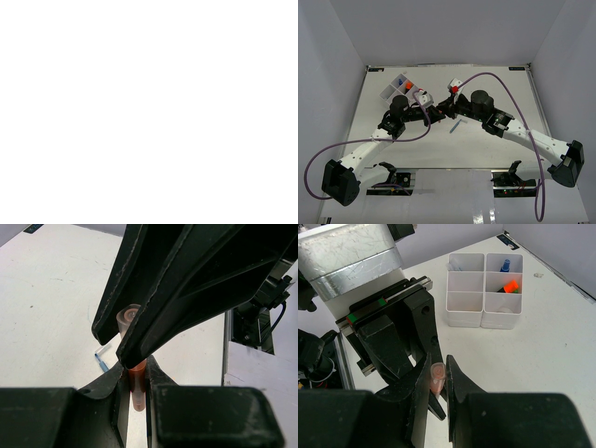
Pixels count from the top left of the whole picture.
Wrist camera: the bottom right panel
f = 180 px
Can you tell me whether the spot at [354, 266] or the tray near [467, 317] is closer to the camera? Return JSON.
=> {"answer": "spot at [354, 266]"}
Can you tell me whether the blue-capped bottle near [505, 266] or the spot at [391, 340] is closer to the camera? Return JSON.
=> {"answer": "spot at [391, 340]"}
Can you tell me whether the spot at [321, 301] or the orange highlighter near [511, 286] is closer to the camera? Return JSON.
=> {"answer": "orange highlighter near [511, 286]"}
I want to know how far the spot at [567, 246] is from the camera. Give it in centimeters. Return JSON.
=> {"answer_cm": 57.2}
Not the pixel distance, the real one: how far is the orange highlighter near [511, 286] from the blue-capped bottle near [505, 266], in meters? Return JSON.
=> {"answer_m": 0.054}
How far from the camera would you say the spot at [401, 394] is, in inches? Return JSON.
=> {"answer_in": 2.8}
